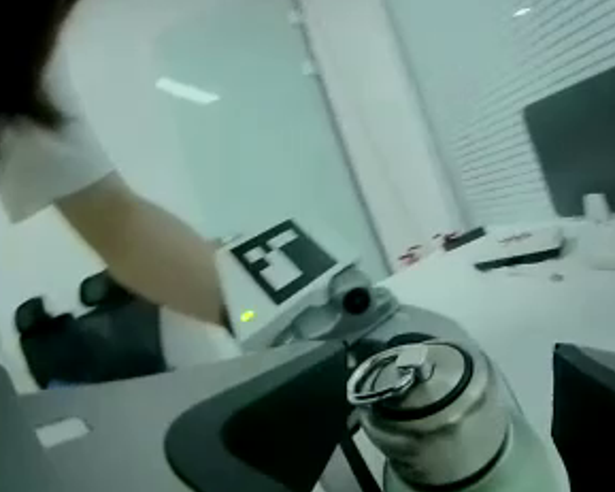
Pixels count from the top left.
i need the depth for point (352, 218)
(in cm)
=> Roughly 172.2 centimeters.
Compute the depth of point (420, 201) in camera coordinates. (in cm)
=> Its depth is about 192.3 centimeters.
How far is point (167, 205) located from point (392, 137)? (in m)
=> roughly 1.324 meters
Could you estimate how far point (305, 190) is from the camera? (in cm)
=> 172.1 centimeters.
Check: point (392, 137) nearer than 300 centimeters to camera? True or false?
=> true
